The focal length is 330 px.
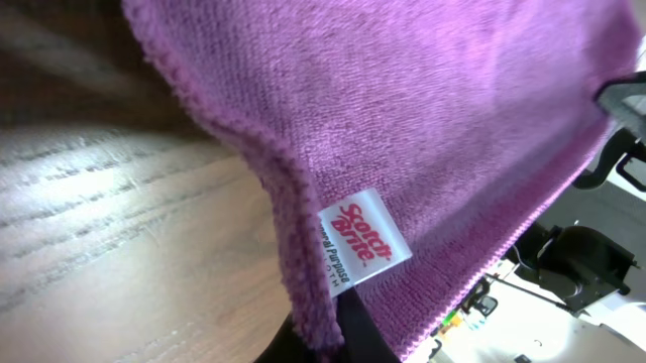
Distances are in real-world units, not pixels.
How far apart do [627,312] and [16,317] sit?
0.48 metres

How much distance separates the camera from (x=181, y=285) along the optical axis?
125 mm

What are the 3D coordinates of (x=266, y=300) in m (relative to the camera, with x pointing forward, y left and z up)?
(0.189, 0.034, -0.069)

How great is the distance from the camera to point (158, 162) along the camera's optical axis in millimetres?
86

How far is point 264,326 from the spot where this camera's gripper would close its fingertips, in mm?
136

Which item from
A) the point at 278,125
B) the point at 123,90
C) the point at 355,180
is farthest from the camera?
the point at 355,180

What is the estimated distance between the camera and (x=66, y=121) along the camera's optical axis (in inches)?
2.59

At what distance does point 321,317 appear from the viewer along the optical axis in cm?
7.1

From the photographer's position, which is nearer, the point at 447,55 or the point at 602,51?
the point at 447,55

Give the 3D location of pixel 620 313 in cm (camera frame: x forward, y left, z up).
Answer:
(34.7, -31.5, -14.0)

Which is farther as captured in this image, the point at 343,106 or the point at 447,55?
the point at 447,55

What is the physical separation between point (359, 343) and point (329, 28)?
8.2 centimetres

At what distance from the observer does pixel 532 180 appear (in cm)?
18.2

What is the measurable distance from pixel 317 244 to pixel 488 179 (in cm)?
12.1

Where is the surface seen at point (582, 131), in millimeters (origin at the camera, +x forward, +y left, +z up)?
(220, -175, 34)

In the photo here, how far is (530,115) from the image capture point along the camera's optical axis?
0.615 feet

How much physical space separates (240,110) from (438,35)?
87 millimetres

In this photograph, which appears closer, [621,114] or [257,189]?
[257,189]

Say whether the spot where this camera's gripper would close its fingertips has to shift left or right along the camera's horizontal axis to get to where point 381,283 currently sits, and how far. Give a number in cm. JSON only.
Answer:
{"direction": "right", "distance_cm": 2.0}

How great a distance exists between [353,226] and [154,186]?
0.202 feet

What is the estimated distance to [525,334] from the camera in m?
2.75

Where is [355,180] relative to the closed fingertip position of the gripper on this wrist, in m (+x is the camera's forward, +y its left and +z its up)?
(0.023, -0.012, 0.034)

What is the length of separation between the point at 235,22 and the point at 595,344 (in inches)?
135.06

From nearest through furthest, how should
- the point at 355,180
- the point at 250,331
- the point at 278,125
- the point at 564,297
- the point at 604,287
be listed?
the point at 278,125 < the point at 355,180 < the point at 250,331 < the point at 604,287 < the point at 564,297

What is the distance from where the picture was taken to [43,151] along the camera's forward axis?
6.6 centimetres

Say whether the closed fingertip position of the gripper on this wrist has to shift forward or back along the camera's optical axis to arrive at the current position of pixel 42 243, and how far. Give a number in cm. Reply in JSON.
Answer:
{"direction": "back", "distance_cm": 1.7}

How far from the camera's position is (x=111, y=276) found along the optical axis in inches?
3.89
